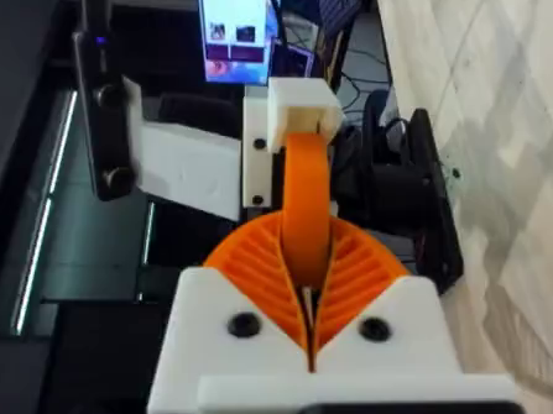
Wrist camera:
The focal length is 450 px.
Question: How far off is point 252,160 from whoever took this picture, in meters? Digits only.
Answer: 0.294

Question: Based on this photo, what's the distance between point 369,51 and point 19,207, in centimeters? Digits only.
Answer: 216.9

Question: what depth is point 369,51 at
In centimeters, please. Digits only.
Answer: 252.4

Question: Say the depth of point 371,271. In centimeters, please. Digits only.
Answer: 16.5

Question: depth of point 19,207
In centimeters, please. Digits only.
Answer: 264.6

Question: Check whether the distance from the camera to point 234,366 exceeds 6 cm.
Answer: yep

